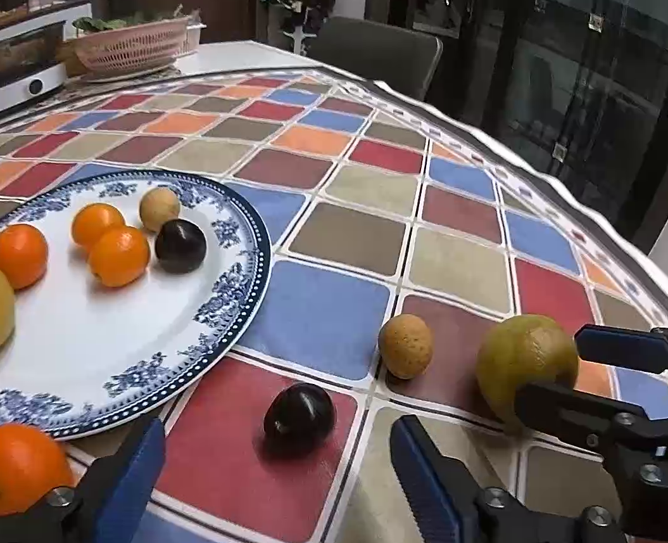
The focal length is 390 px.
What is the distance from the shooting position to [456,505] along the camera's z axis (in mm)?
71

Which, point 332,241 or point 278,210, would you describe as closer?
point 332,241

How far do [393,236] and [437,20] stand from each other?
2.664 metres

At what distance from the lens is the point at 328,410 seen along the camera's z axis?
5.22 inches

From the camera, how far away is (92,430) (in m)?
0.115

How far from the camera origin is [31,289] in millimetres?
175

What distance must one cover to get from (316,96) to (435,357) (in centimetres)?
44.8

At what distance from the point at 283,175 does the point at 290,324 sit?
15.9 cm

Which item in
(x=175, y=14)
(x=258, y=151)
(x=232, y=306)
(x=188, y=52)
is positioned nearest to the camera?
(x=232, y=306)

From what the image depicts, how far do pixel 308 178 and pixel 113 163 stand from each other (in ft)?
0.594

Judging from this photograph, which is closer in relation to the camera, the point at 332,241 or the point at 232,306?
the point at 232,306

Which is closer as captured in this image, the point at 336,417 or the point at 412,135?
the point at 336,417

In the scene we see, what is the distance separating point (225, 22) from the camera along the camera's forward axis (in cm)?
194.3

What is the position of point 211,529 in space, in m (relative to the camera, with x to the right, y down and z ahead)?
(-0.040, 0.089, 0.108)

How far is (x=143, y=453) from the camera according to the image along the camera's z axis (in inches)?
3.40

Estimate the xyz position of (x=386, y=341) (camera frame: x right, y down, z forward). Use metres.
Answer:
(0.023, 0.030, 0.165)

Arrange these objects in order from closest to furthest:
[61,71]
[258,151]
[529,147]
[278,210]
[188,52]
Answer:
[278,210] < [258,151] < [61,71] < [188,52] < [529,147]

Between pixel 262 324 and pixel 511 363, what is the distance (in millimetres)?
115

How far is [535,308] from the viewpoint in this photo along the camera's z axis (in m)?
0.227

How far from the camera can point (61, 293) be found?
177 millimetres

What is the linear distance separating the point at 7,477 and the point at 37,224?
20.4 centimetres

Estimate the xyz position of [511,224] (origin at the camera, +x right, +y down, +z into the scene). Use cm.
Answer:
(15.0, -4.2, 30.5)

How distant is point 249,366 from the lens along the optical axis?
16.5 centimetres
